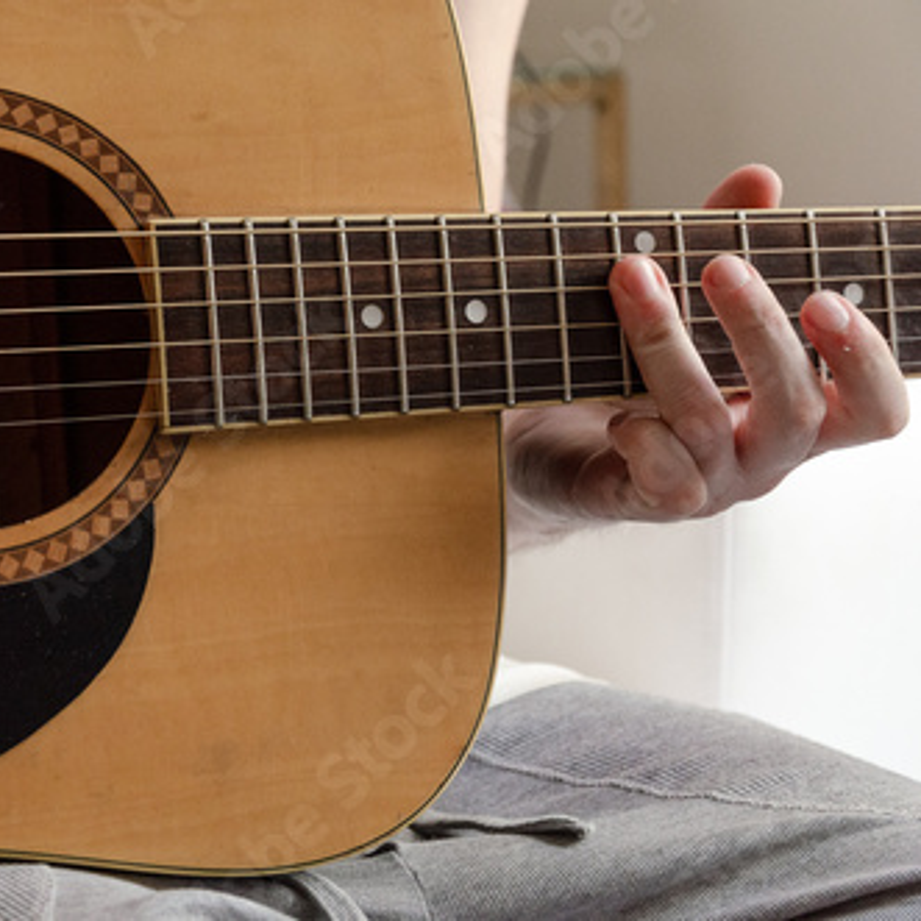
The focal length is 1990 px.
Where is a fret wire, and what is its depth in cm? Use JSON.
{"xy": [215, 324], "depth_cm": 53.2}
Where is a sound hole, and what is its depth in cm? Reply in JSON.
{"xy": [12, 346], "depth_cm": 53.2}
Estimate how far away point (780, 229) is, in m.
0.577
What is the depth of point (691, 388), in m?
0.556
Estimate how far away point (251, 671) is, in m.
0.540
